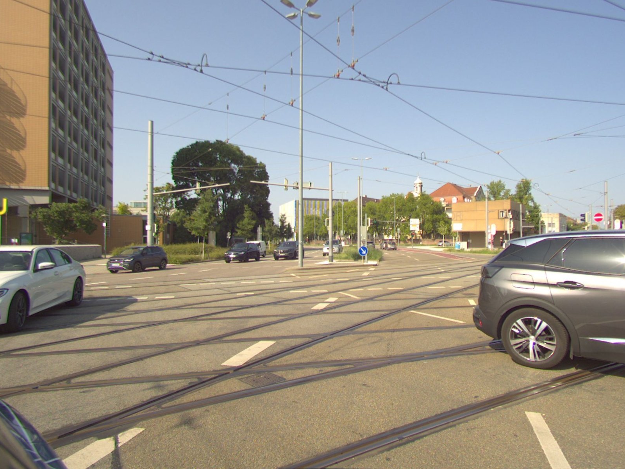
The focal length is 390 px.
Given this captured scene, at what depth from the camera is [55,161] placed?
49.9 meters

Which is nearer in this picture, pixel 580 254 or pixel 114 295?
pixel 580 254

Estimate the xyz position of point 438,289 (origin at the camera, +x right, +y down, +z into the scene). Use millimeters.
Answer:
(3524, 1490, 10744)

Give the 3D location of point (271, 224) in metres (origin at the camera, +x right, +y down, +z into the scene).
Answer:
(-6.36, -1.51, 61.55)

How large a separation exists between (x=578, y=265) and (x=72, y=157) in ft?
216

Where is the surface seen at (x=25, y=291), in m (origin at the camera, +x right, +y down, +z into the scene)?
(-5.23, 1.01, 7.36)

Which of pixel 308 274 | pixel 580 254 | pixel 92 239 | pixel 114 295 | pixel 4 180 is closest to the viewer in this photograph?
pixel 580 254

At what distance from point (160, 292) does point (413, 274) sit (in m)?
10.4

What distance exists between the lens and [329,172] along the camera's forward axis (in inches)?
1142

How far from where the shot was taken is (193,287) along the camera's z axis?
41.9ft

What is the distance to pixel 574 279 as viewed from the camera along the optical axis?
4.14 metres

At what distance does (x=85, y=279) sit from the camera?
10.2m

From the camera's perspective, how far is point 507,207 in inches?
2309

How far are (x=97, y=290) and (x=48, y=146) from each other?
43.6 meters

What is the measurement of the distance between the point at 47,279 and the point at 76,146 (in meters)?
61.2

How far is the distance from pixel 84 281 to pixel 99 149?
7635 cm

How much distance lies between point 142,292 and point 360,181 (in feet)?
85.3

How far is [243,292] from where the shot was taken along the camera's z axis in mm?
10705

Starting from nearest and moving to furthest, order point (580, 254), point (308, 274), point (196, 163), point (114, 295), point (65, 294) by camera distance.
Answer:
1. point (580, 254)
2. point (65, 294)
3. point (114, 295)
4. point (308, 274)
5. point (196, 163)

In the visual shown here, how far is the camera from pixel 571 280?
4.17 m

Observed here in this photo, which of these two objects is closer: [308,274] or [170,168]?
[308,274]

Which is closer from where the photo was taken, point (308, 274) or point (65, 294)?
point (65, 294)

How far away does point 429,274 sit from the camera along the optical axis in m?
16.4
